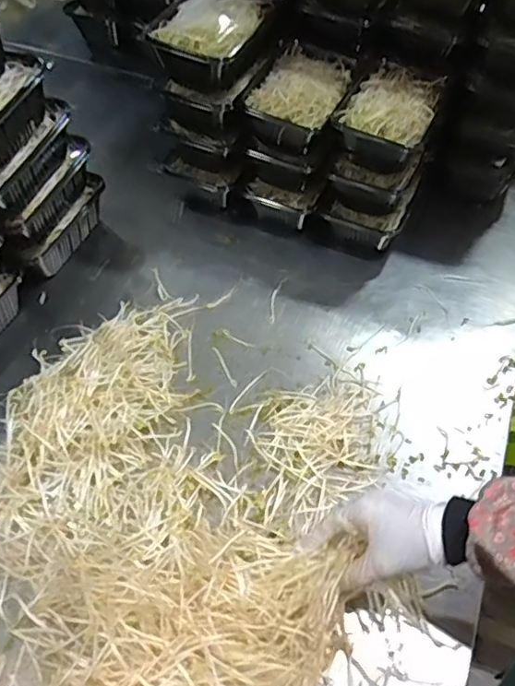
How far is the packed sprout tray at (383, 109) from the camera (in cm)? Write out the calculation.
Edge pixels: (412, 68), (364, 165)
True size ≈ 14.7 cm
Size in the image = √((412 - 364)² + (165 - 68)²) = 108 px
Focal length ≈ 590 px
Depth = focal length · true size / size in the image = 590 · 14.7 / 108 = 80.3 cm
